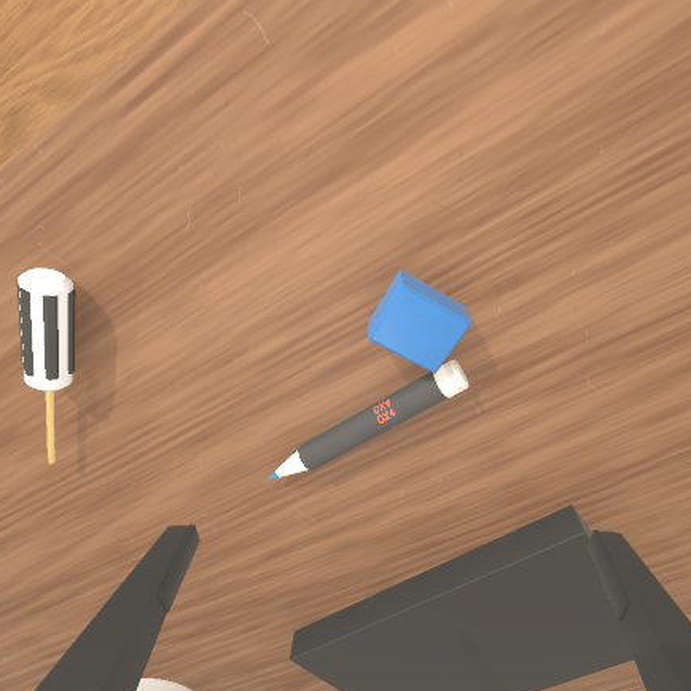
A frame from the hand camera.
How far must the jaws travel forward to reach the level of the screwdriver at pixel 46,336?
~0.110 m
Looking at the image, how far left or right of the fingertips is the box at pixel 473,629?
right 0.061 m
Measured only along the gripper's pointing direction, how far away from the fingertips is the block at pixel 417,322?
~0.113 m
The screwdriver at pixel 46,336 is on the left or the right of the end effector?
left
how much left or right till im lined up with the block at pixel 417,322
right 0.010 m
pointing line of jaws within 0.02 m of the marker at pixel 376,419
no
